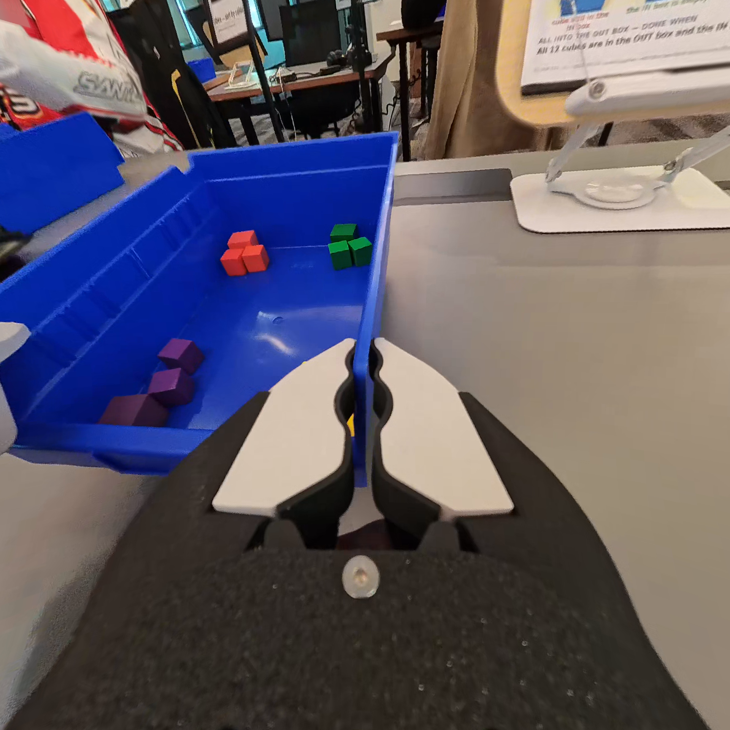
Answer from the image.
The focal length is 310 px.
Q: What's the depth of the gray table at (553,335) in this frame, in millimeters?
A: 263 millimeters
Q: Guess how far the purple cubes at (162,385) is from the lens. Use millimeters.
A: 217 millimeters
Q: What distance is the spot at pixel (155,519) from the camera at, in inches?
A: 2.4 inches
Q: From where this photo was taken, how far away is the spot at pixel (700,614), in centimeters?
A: 14.4 centimeters
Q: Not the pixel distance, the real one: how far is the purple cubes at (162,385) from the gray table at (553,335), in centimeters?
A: 31.1 centimeters
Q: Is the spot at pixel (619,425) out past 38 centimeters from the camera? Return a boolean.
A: false
